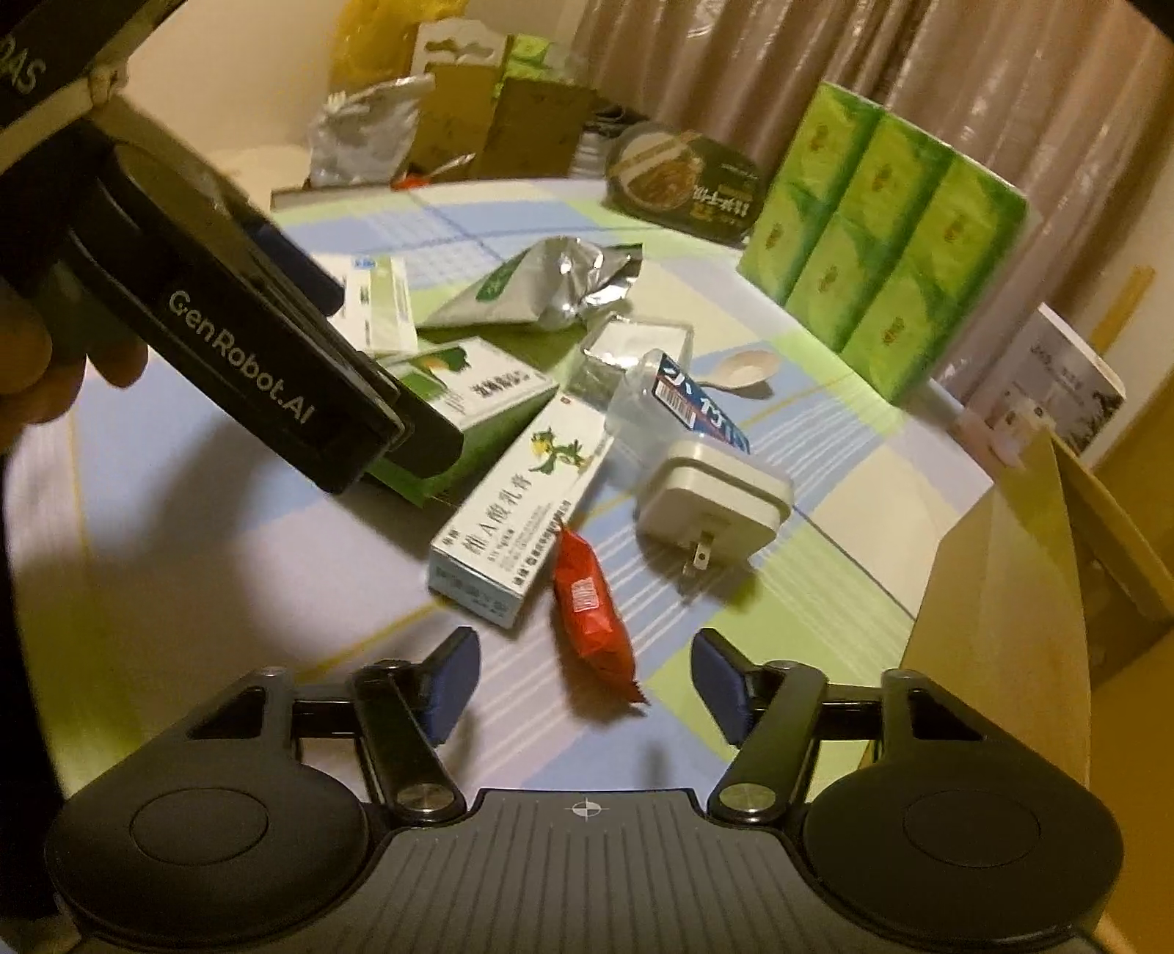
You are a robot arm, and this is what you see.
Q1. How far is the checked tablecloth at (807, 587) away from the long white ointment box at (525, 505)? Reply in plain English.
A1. roughly 167 mm

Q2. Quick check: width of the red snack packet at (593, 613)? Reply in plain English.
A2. Looks like 20 mm.

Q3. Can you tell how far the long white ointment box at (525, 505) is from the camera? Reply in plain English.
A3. The depth is 226 mm.

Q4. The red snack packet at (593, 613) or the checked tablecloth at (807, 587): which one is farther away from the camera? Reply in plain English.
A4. The farther one is the checked tablecloth.

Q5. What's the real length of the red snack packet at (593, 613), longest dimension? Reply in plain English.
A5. around 66 mm

